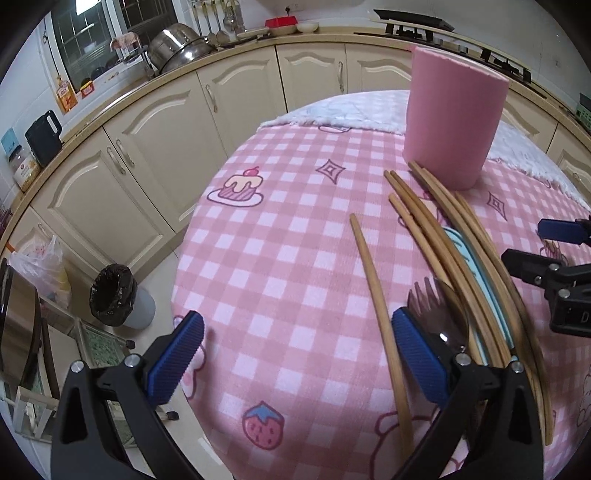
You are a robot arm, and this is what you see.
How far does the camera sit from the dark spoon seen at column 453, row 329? about 96 millimetres
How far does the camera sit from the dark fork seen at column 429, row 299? about 112 millimetres
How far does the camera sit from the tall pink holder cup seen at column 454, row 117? about 112 millimetres
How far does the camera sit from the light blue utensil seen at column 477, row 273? about 111 millimetres
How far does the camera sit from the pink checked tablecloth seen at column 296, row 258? about 142 millimetres
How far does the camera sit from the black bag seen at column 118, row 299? about 679 millimetres
